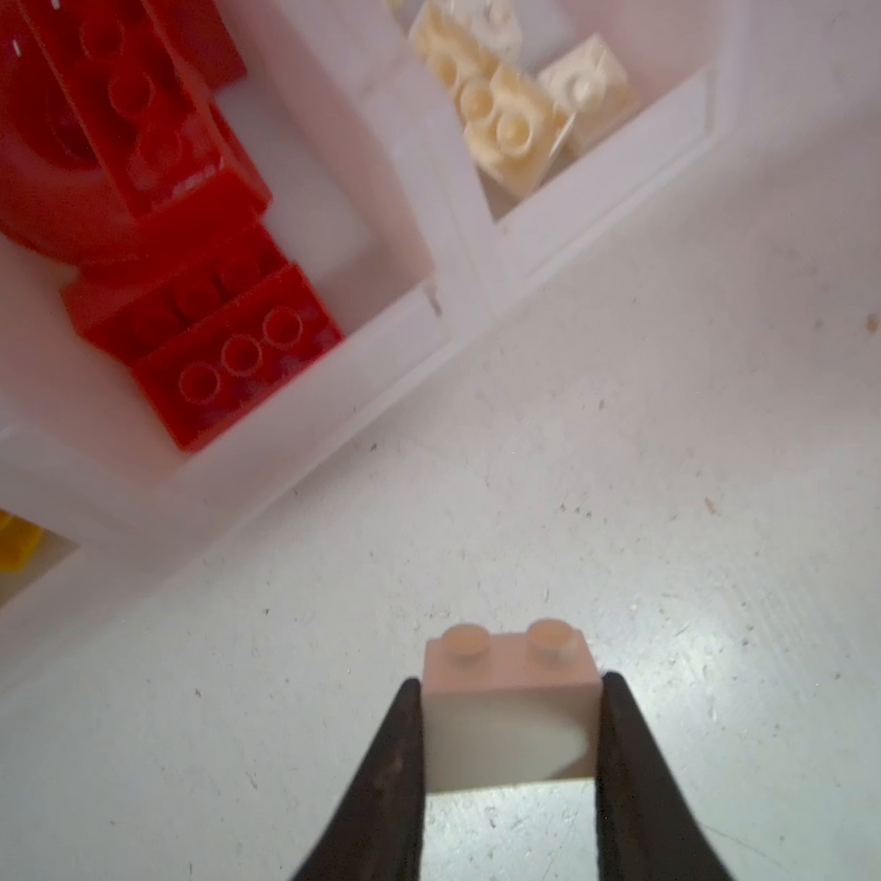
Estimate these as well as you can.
To push the white lego near 586,81 off the nearer of the photo's left and right edges, which side of it do I poke, left or right? left
Using a heat-style depth colormap where near is light and far is dark, would the white lego near 586,81 or the studs-up white brick near 513,689 be the lighter patch? Answer the white lego near 586,81 or the studs-up white brick near 513,689. the studs-up white brick
In a depth image where larger numbers mean farther from the camera, which would have the larger value, the studs-up white brick near 513,689 or the white lego near 586,81? the white lego
If this photo were flipped upside down, would the white lego near 586,81 appear above the studs-up white brick near 513,689? no
